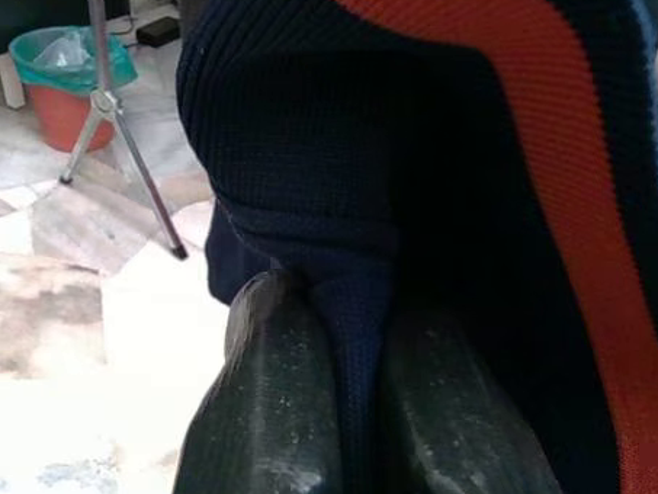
The surface at column 408, row 116 to the surface at column 573, row 240, how far, in inches? -> Just about 0.9 in.
For this image, determine the depth of the surface at column 408, row 116. (Unit: inches) -> It's about 2.9 in away.
Which one is more in the foreground, the surface at column 596, row 321 or the surface at column 64, row 288? -> The closer one is the surface at column 596, row 321.
